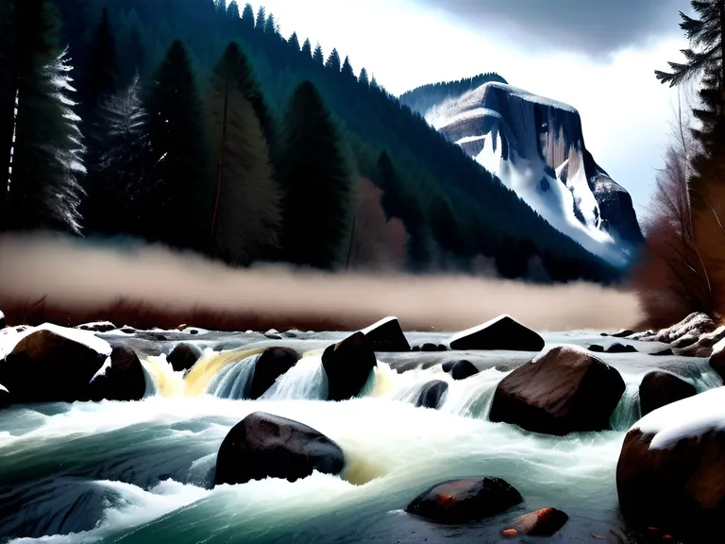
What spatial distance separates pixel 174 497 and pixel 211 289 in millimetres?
18889

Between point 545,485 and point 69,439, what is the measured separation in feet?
22.0

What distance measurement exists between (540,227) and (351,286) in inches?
2039

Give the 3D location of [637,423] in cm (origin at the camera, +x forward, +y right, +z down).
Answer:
(431, 248, 136)

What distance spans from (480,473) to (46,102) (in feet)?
76.6

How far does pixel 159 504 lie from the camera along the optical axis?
5.05 metres

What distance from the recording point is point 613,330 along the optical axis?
133 ft

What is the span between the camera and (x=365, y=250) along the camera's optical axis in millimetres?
32631

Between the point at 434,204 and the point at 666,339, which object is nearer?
the point at 666,339

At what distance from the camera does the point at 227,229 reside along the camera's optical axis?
25047mm

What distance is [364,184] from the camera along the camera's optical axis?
38767mm

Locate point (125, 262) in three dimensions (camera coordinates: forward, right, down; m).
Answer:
(22.30, -10.38, -0.44)

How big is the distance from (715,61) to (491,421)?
2342 centimetres

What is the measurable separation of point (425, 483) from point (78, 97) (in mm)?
35096

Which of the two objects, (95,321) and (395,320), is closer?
(395,320)

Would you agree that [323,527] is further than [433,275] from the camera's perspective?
No

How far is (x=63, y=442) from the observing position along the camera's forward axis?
24.2ft

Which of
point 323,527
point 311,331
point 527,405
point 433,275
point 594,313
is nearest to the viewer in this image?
point 323,527

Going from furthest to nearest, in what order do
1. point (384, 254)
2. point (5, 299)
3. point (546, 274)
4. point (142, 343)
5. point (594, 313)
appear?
point (546, 274) → point (594, 313) → point (384, 254) → point (5, 299) → point (142, 343)

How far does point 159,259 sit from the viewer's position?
23194mm

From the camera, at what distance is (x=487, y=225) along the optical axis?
5700 centimetres

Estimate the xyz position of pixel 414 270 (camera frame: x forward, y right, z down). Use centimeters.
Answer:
(3879, 420, -11)

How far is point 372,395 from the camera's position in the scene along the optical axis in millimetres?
10575
